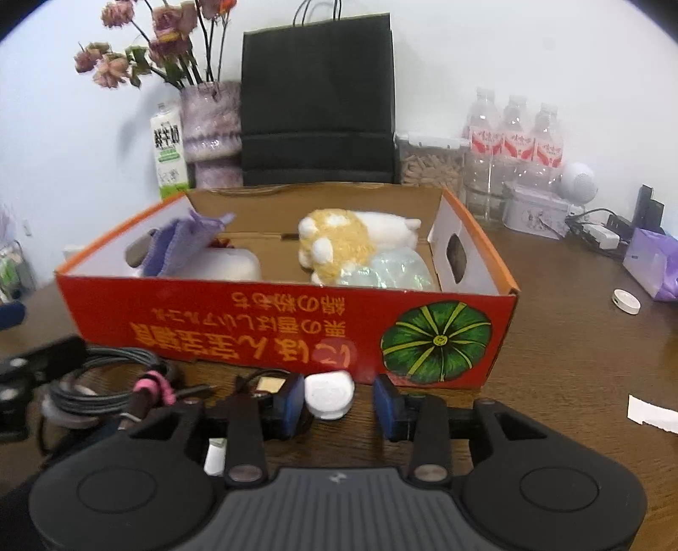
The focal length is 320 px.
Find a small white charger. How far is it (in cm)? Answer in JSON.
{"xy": [330, 392], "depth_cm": 16.2}
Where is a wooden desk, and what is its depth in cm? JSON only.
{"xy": [572, 360], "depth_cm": 19.7}
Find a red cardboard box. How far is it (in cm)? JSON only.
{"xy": [271, 330], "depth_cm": 17.1}
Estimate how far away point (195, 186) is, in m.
0.584
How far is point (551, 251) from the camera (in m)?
0.374
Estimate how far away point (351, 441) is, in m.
0.157
